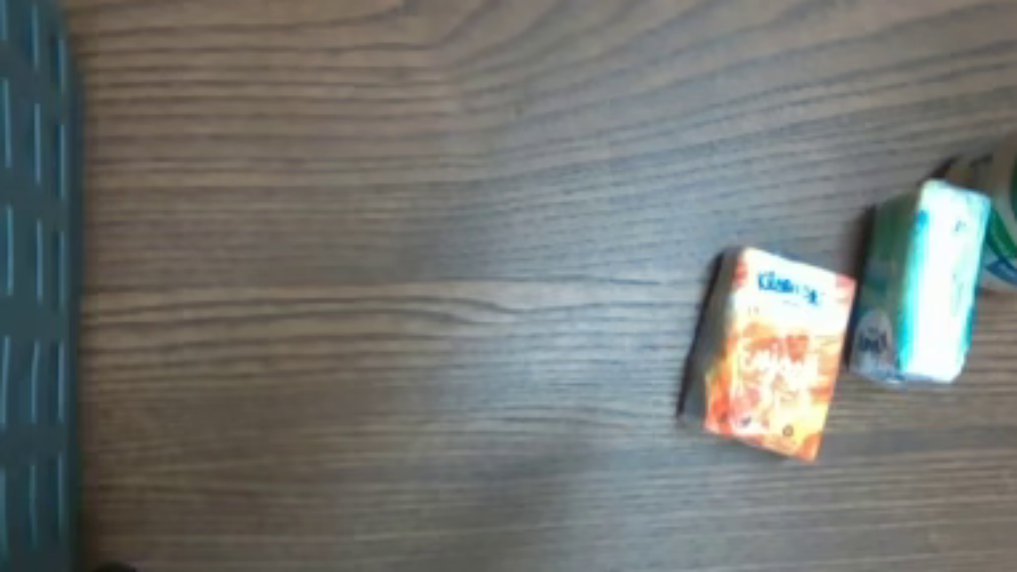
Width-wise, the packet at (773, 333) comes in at 0.055m.
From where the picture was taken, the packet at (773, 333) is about 0.336m away.
